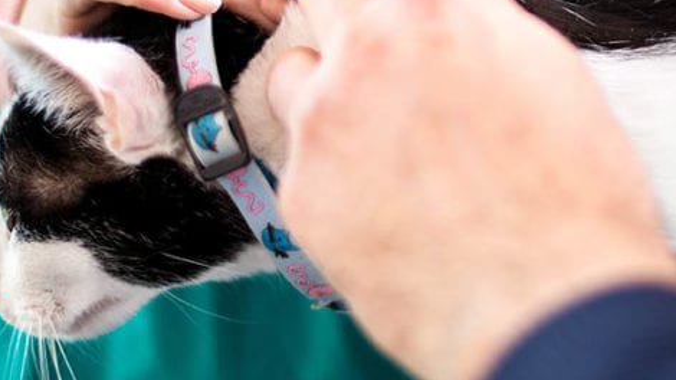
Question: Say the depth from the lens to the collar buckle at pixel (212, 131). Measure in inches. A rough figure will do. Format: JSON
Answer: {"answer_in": 21}

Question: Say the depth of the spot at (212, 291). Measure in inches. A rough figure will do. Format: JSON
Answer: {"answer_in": 24}

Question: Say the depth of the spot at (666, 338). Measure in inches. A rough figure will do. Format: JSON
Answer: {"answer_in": 15}

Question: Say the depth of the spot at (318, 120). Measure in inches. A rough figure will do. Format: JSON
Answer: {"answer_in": 17}

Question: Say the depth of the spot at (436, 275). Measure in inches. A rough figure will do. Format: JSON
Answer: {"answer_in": 16}

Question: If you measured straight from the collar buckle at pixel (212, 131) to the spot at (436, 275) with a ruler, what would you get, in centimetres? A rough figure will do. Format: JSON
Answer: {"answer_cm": 14}

